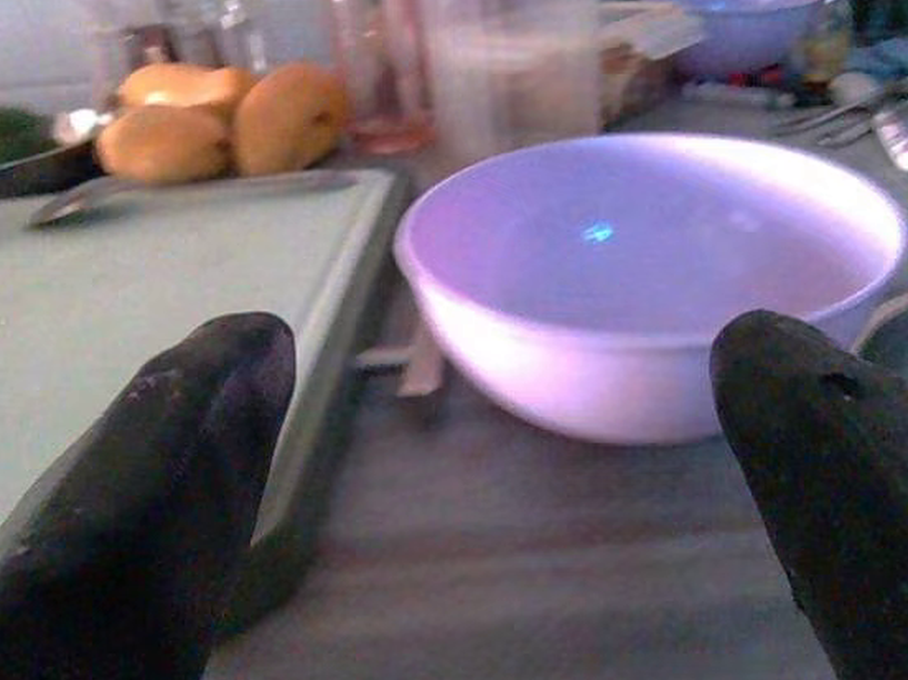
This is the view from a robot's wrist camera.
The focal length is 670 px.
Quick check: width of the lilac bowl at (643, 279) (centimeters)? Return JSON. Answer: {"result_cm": 11.1}
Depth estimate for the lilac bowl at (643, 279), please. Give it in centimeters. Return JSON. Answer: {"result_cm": 24.1}
